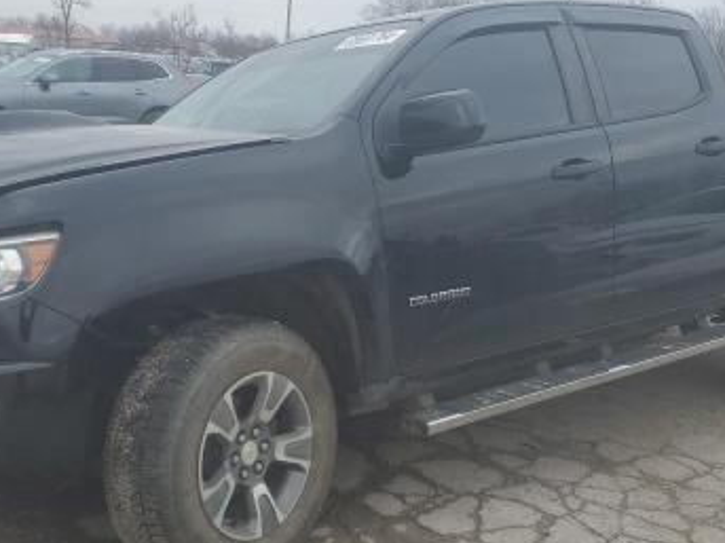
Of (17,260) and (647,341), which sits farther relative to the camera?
(647,341)

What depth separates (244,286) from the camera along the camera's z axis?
338 cm

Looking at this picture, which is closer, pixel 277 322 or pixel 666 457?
pixel 277 322

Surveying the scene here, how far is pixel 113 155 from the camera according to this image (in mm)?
3259

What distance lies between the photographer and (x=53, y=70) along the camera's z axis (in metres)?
15.8

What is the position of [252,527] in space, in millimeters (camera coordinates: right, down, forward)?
(-348, 811, 3281)

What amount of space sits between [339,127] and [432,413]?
3.52 ft

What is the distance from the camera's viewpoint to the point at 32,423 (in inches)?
116

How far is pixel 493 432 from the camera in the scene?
4840mm

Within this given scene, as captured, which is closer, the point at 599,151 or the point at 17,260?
the point at 17,260

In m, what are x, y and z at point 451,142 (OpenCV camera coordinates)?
(0.31, -0.45, 3.64)

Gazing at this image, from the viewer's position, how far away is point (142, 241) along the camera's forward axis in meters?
3.02

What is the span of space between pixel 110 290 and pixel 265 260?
1.65 ft

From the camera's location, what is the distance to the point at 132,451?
3.01 metres

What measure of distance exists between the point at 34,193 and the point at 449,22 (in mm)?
1789

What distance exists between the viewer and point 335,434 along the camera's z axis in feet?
11.4

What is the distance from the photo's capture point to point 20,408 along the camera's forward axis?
9.54 ft

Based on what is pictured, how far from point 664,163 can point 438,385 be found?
148cm

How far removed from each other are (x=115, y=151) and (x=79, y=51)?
1354 centimetres

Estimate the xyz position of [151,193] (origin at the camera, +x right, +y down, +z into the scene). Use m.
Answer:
(-0.62, -0.23, 3.08)

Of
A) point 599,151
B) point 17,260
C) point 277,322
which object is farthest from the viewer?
point 599,151

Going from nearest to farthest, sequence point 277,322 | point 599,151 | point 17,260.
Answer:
point 17,260, point 277,322, point 599,151

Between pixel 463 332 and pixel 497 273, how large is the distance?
25cm
